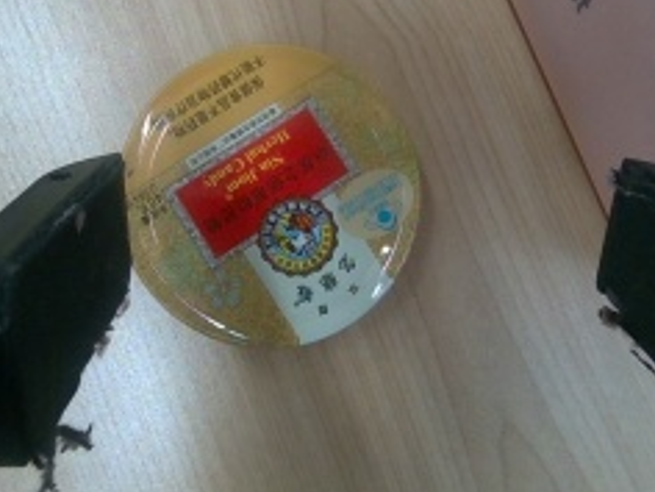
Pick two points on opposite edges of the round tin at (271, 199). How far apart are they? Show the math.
Physical size ≈ 6.8 cm
Edge pixels: (271, 45), (271, 343)
Apparent size = 343 - 45 = 298 px
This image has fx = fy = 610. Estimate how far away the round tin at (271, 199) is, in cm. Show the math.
Depth = focal length × physical size / apparent size = 610 × 6.8 / 298 = 13.9 cm
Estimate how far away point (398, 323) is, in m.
0.161
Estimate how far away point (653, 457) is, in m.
0.163
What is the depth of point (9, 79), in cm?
15.9
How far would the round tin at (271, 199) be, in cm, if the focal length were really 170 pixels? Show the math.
Depth = focal length × physical size / apparent size = 170 × 6.8 / 298 = 3.9 cm
